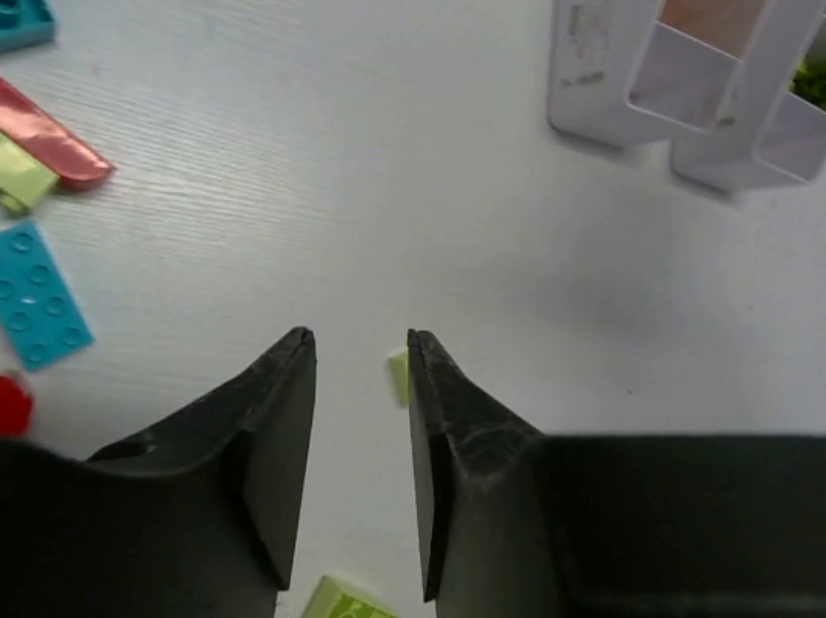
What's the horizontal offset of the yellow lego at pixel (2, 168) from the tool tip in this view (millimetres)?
Left by 161 mm
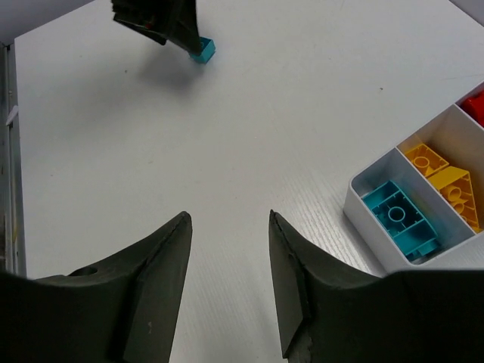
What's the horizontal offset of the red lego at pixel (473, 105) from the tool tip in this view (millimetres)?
Right by 194 mm
